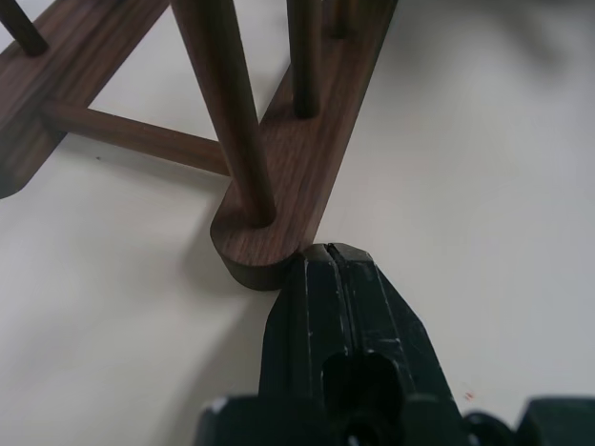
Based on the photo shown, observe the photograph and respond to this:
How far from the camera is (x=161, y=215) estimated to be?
10.9 cm

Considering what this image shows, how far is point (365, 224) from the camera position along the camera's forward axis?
104 millimetres

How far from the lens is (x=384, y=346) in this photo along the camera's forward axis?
0.207 ft

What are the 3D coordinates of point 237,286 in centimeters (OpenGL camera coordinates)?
(-1.6, -1.7, -10.0)

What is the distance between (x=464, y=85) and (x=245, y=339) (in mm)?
108

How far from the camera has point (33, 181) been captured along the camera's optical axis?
119 millimetres

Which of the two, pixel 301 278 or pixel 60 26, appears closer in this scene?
pixel 301 278

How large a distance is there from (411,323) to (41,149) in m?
0.123

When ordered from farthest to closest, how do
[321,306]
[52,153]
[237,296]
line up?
[52,153] > [237,296] > [321,306]

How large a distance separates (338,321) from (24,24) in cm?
12.8

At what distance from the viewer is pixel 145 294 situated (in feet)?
0.325

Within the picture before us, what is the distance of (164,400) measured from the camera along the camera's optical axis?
0.087 metres

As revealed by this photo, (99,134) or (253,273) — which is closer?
(253,273)

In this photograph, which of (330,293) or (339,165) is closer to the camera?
(330,293)

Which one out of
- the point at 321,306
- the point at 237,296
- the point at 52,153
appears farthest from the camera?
the point at 52,153

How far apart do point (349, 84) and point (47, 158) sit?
0.329ft

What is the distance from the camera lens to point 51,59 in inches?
4.77

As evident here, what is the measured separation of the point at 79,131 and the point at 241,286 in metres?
0.070

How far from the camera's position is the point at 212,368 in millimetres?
90

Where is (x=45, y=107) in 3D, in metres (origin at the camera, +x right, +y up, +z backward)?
(-0.078, 0.036, -0.117)

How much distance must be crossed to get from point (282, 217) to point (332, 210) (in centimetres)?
2.3

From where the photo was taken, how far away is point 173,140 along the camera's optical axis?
107 millimetres

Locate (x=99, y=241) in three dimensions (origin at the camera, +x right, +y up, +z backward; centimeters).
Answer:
(-5.6, -0.5, -10.6)
